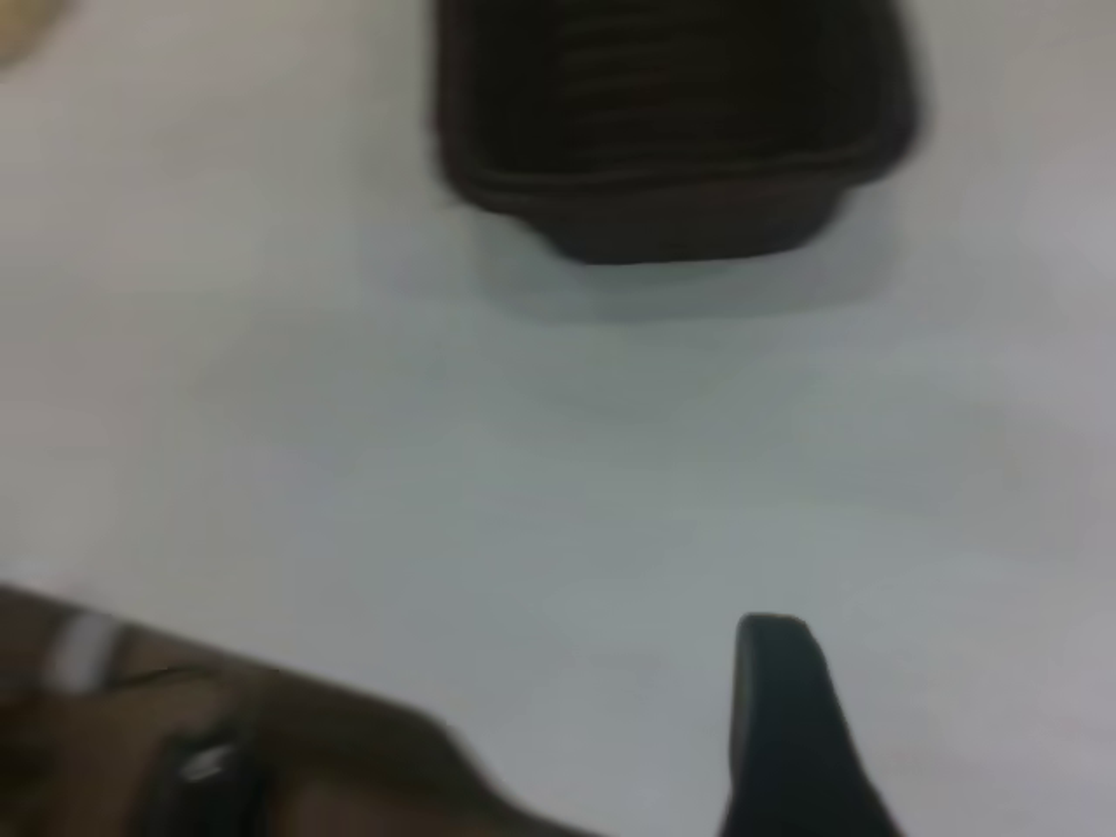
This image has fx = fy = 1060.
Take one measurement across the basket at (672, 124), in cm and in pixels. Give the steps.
Actual span ≈ 18.6 cm
Edge pixels: (436, 132), (916, 132)
Span in the image = 916 − 436 = 480 px
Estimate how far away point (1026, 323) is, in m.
0.475
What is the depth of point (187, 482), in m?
0.492
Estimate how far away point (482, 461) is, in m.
0.479
